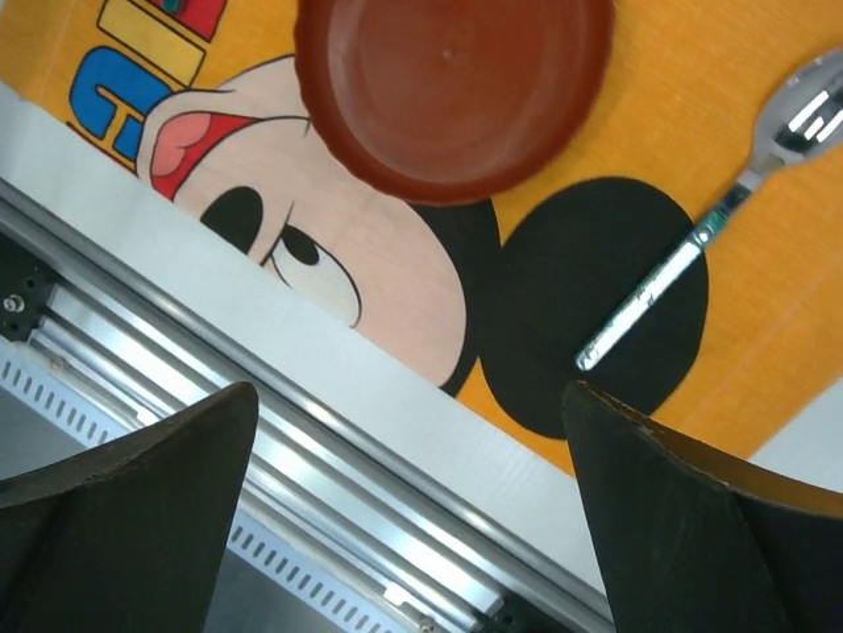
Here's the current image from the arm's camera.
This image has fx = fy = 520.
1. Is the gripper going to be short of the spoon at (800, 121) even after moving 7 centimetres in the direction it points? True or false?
true
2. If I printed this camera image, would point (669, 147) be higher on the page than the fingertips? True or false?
true
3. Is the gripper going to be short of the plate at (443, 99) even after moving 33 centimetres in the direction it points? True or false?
false
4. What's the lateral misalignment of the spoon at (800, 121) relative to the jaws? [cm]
right by 19.5 centimetres
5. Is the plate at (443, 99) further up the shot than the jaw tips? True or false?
true
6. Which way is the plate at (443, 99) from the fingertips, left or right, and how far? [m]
right by 0.017 metres
